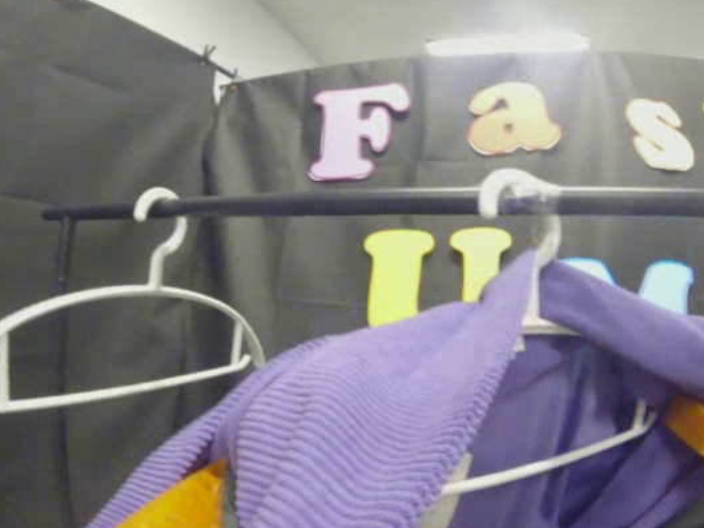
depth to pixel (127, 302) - 0.970 meters.
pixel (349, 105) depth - 1.144 meters.
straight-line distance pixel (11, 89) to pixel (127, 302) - 0.715 meters.
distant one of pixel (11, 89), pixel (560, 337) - Pixel (11, 89).
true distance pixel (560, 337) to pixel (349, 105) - 1.065 meters.
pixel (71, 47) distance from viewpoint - 0.873 meters.
